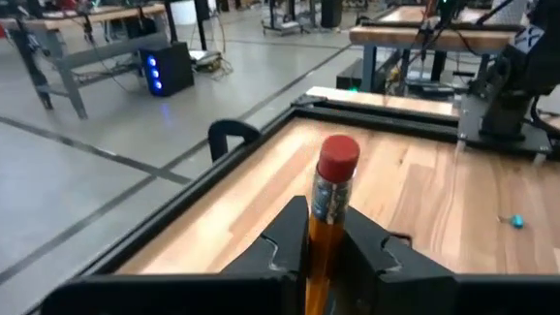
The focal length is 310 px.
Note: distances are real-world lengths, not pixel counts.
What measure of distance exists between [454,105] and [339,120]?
24.3 centimetres

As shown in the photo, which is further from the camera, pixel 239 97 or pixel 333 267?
pixel 239 97

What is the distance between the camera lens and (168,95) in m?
3.271

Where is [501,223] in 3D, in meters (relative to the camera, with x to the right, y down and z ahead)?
(0.260, 0.077, 0.355)

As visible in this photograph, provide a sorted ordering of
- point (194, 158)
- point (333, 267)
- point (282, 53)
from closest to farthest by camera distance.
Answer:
point (333, 267) → point (194, 158) → point (282, 53)

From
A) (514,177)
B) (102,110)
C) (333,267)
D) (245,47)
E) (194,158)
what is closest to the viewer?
(333,267)

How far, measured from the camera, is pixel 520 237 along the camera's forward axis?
0.335m

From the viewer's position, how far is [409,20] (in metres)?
1.543

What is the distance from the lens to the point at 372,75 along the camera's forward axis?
154.2cm

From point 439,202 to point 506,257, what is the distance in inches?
3.89

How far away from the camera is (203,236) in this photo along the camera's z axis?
1.230ft

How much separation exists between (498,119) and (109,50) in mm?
3369

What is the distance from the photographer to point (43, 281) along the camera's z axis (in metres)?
1.383

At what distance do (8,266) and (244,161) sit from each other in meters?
1.601

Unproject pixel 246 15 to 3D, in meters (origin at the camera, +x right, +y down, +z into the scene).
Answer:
(-0.617, -2.651, 5.844)

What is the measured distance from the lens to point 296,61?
3960 mm

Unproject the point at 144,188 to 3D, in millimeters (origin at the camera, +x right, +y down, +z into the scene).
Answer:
(-809, 186, 1909)

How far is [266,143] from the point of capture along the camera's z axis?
0.561m

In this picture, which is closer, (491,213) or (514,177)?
(491,213)

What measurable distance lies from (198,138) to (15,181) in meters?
1.188

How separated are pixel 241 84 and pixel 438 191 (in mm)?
3150

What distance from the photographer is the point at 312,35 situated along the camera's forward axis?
5066mm

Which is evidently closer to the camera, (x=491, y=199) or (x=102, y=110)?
(x=491, y=199)
